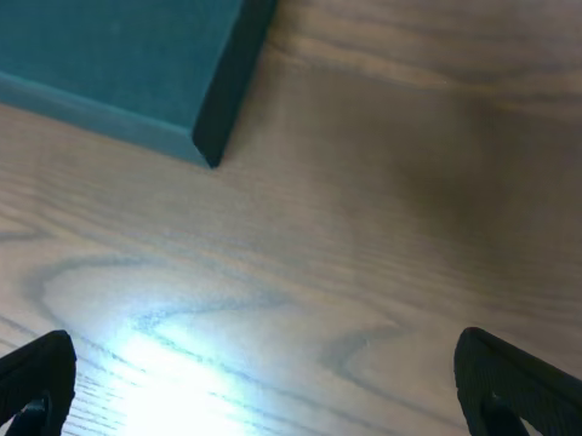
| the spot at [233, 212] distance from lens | 11.6 inches |
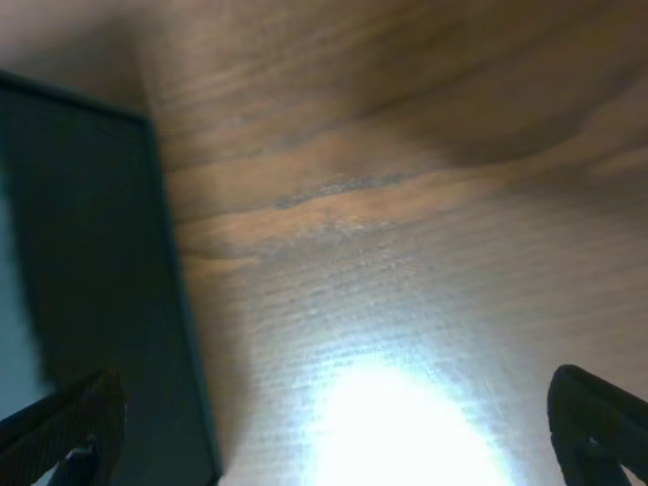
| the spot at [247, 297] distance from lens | 7.9 inches |
